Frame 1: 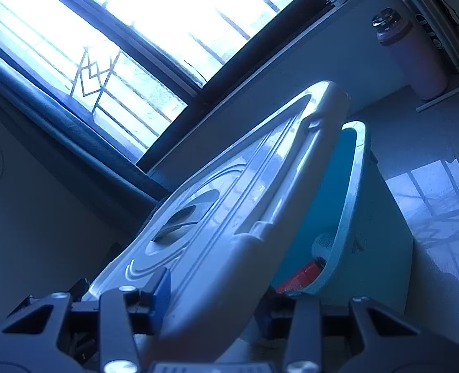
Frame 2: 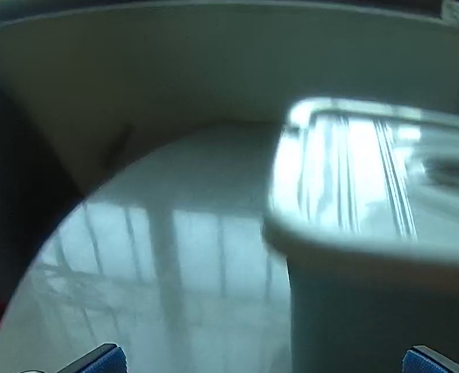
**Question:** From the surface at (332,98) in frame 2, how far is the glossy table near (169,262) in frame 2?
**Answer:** around 474 mm

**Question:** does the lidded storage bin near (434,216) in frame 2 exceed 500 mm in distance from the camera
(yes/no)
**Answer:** no

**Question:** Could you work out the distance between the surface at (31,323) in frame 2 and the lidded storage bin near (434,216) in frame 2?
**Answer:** around 391 mm

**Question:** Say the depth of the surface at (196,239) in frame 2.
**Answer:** around 522 mm

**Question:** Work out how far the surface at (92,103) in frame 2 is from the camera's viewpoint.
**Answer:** around 911 mm

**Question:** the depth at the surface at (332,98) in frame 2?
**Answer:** around 791 mm

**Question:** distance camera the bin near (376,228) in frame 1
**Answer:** around 259 mm

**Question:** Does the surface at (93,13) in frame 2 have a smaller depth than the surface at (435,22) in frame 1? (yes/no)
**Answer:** no

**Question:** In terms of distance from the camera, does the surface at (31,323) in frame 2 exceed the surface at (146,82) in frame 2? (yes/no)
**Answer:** no

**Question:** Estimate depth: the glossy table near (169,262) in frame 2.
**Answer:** around 487 mm

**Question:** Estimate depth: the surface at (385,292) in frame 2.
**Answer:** around 232 mm

